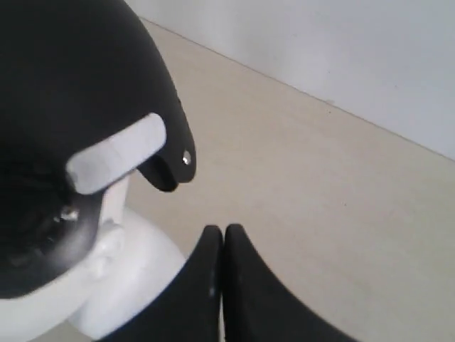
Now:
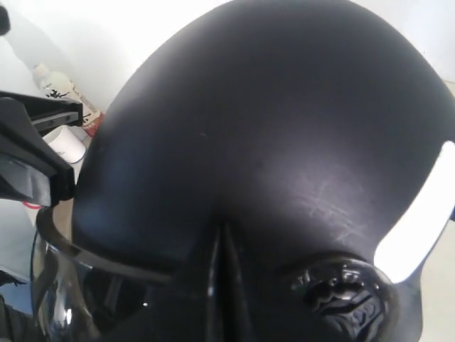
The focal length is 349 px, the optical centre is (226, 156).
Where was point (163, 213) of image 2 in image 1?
out of view
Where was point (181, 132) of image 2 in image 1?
out of view
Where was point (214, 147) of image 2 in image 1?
out of view
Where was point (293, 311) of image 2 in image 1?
on the gripper
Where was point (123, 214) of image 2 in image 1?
out of view
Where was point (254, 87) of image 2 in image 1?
out of view
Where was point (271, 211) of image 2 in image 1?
out of view
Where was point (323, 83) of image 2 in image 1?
out of view
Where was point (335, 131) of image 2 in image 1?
out of view
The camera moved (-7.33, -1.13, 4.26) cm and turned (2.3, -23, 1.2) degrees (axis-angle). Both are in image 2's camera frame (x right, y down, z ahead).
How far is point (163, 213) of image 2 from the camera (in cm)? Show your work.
In image 1: out of view, so can't triangulate
Depth by eye: about 12.3 cm
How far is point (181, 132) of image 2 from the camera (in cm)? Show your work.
In image 1: out of view, so can't triangulate
Depth by eye: about 12.6 cm
